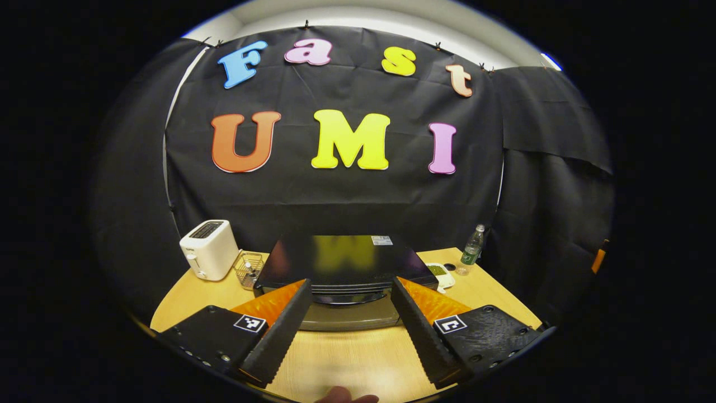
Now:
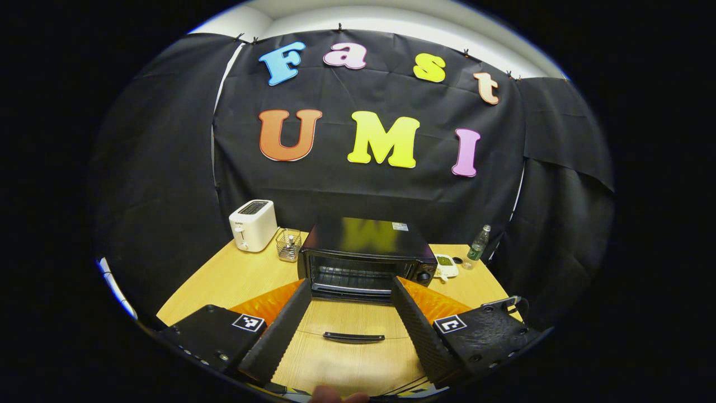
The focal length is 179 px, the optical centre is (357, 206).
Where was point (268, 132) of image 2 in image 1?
[221, 140]
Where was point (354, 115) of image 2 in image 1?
[317, 115]
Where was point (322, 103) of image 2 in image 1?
[281, 104]
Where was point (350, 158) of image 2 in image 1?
[314, 163]
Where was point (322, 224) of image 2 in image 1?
[286, 244]
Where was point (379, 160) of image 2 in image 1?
[347, 163]
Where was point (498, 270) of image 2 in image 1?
[490, 269]
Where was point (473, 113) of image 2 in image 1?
[447, 107]
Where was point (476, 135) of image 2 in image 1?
[452, 129]
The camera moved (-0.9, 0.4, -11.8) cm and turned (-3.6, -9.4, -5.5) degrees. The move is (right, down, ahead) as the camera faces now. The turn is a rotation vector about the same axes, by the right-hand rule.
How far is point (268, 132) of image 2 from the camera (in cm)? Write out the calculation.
In image 1: (221, 140)
Lens distortion: too large to triangulate
Depth ~ 73.6 cm
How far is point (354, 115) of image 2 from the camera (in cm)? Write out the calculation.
In image 1: (317, 115)
Lens distortion: too large to triangulate
Depth ~ 75.9 cm
